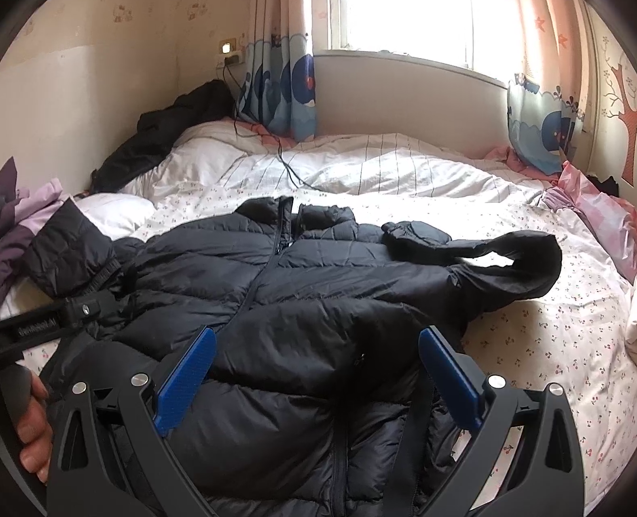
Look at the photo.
Pixel 293,283 or pixel 165,87: which one is nearer the camera?
A) pixel 293,283
B) pixel 165,87
Answer: A
Can you tell how far pixel 215,252 is from the camera?
A) 194 millimetres
B) 402 millimetres
Answer: B
Work out whether pixel 251,271 or pixel 356,425 is the more distant one.
A) pixel 251,271
B) pixel 356,425
Answer: A
Identify the one closer to the camera: pixel 269,366 or pixel 510,164.
A) pixel 269,366
B) pixel 510,164
Answer: A
